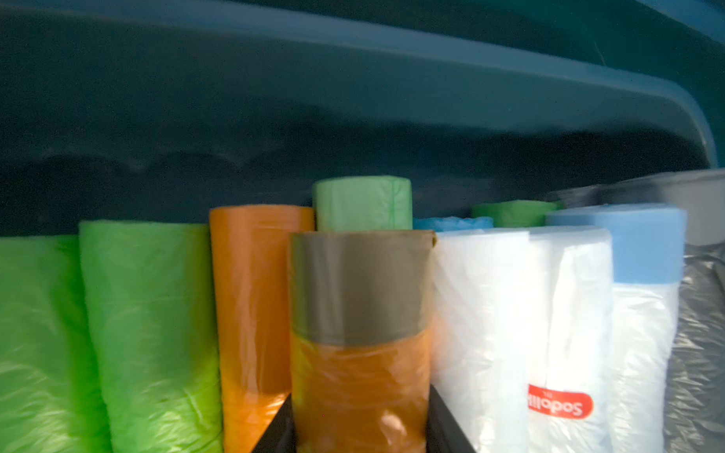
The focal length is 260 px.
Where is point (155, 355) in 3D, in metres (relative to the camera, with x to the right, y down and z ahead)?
(-0.073, 0.043, 0.088)

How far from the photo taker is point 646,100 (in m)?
0.135

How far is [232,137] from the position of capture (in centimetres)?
11.8

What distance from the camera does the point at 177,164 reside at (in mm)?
121

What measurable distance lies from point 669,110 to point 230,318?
0.227m

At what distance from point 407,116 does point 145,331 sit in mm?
133

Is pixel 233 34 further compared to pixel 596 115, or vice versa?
pixel 596 115

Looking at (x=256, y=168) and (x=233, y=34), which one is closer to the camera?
(x=233, y=34)

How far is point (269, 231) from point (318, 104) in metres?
0.053

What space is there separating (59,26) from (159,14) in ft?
0.077

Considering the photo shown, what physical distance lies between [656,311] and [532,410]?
0.206 feet

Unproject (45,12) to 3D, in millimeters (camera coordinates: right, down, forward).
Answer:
(-76, -48, 65)

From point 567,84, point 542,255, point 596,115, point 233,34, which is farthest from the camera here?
point 596,115

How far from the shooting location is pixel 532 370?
9.9cm

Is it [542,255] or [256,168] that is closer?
[542,255]

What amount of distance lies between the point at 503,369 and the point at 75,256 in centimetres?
15.2

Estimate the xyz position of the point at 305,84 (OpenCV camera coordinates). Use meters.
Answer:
(-0.021, -0.048, 0.099)

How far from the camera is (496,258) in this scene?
8.5cm

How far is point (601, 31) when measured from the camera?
0.699 feet

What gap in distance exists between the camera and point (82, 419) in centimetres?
8.6

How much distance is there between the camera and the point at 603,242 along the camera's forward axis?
9.9cm

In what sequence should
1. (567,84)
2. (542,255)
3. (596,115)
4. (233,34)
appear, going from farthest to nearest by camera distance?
1. (596,115)
2. (567,84)
3. (542,255)
4. (233,34)

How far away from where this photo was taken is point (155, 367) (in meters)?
0.088
